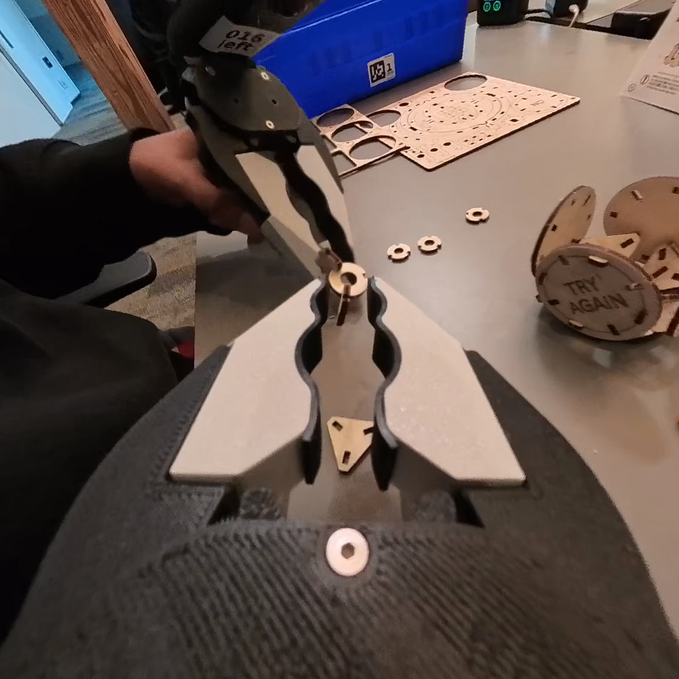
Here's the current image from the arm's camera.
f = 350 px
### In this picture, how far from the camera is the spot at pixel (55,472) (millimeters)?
Looks like 158mm.

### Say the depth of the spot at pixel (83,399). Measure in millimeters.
It's roughly 183mm from the lens.

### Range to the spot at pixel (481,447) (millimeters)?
70mm.

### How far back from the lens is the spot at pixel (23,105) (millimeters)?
It's roughly 3655mm from the lens.

